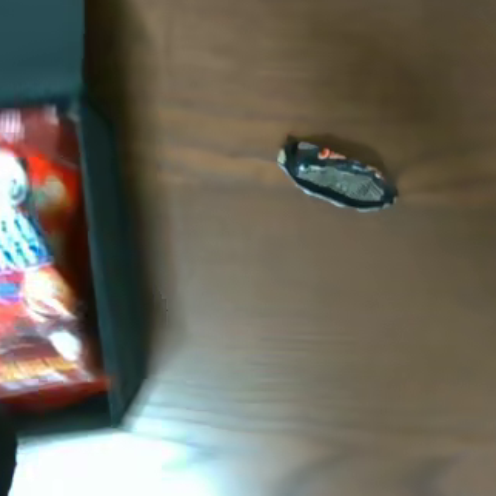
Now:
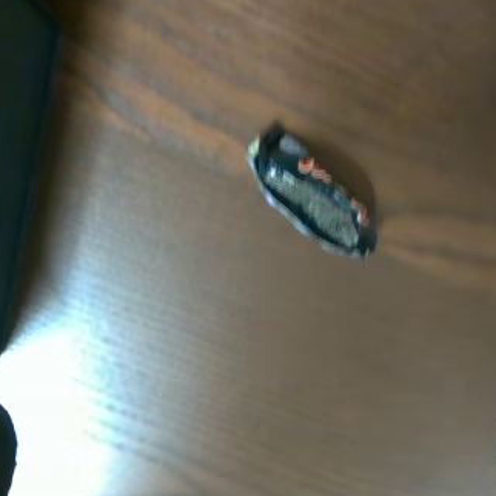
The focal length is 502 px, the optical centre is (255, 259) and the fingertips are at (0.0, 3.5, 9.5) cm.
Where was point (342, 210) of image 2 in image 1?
[363, 174]
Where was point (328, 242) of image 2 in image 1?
[362, 206]
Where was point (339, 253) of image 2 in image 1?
[373, 209]
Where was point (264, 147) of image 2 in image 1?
[288, 153]
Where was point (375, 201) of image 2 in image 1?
[384, 164]
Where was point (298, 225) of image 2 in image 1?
[334, 202]
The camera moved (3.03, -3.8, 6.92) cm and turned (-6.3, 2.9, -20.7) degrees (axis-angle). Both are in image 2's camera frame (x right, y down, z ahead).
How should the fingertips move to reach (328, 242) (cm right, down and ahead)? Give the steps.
In image 1: (362, 206)
Lens distortion: small
Without the rotation = (362, 206) rotated by (6.3, -2.9, 20.7) degrees = (359, 189)
Shift in y = 189 - 242 = -53 px
Pixels from centre = 189 - 259 = -70 px
Depth = (focal length × move down - pixels from centre × move ahead) / shift = (502 × (-3.8) - (-70) × 6.92) / (-53) = (-1907.6 - (-484.4)) / (-53) = -1423.2 / (-53) = 26.9 cm
Right of the camera = (x - centre x) × depth / focal length = (328 - 255) × 26.9 / 502 = 3.9 cm
Down from the camera = (y - centre y) × depth / focal length = (242 - 259) × 26.9 / 502 = -0.9 cm
Offset = (right, down, depth) - fingertips = (3.9, -0.9, 26.9) - (0.0, 3.5, 9.5) = (3.9, -4.4, 17.4) cm
Is that point where the fingertips would close? no
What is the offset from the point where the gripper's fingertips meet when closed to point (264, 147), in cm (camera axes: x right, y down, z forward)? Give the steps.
In image 1: (288, 153)
Lens distortion: small
Without the rotation = (288, 153) rotated by (6.3, -2.9, 20.7) degrees = (310, 110)
Shift in x = 310 - 264 = 46 px
Pixels from centre = 310 - 255 = 55 px
Depth = (focal length × move right - pixels from centre × move ahead) / shift = (502 × 3.03 - 55 × 6.92) / 46 = (1521.06 - 380.6) / 46 = 1140.46 / 46 = 24.8 cm
Right of the camera = (x - centre x) × depth / focal length = (264 - 255) × 24.8 / 502 = 0.4 cm
Down from the camera = (y - centre y) × depth / focal length = (147 - 259) × 24.8 / 502 = -5.5 cm
Offset = (right, down, depth) - fingertips = (0.4, -5.5, 24.8) - (0.0, 3.5, 9.5) = (0.4, -9.0, 15.3) cm
Is that point where the fingertips would close? no
